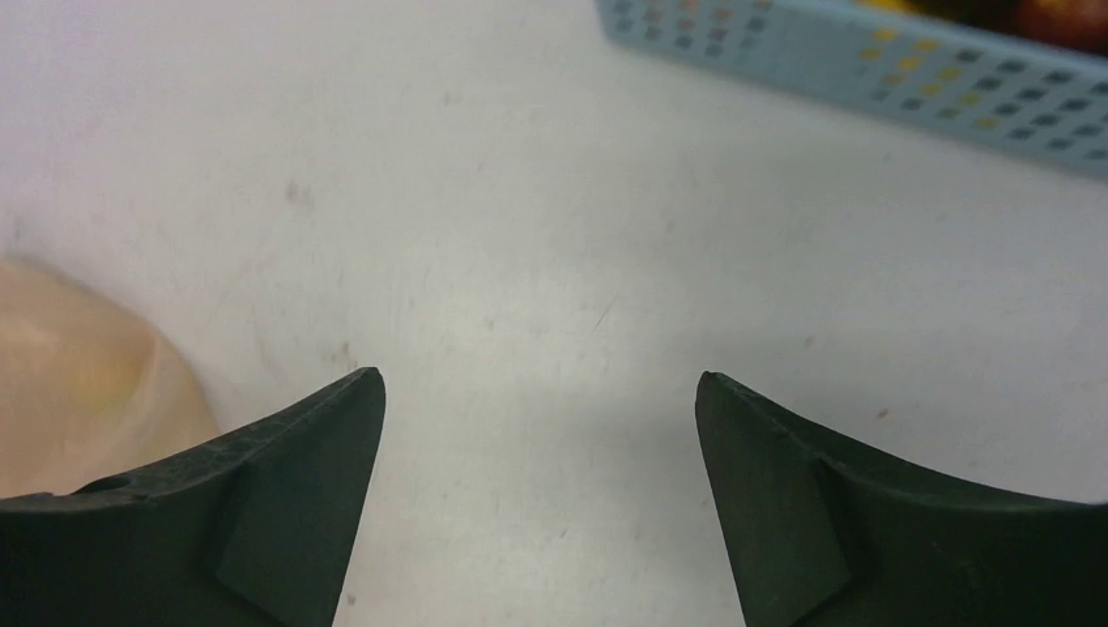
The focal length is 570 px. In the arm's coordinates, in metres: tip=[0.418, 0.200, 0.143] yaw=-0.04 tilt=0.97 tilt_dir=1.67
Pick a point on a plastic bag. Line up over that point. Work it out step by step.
Plastic bag: pixel (105, 410)
Where the gripper would land: (592, 372)
Gap right in the image ≈ -0.257 m
Gap up in the image ≈ -0.022 m
Image right, in the arm's axes = (cos(yaw), sin(yaw)) = (cos(-0.04), sin(-0.04)) = (0.999, -0.040)
Image up, in the arm's axes = (-sin(yaw), cos(yaw)) = (0.040, 0.999)
Move = gap right * image right + gap up * image up = -0.257 * (0.999, -0.040) + (-0.022) * (0.040, 0.999) = (-0.258, -0.012) m
Target = tip + move = (0.418, 0.200) + (-0.258, -0.012) = (0.160, 0.188) m
Length of the move = sqrt((-0.258)^2 + (-0.012)^2) = 0.258 m
Lined up already (within 0.02 m)? 0.258 >= 0.02, so no
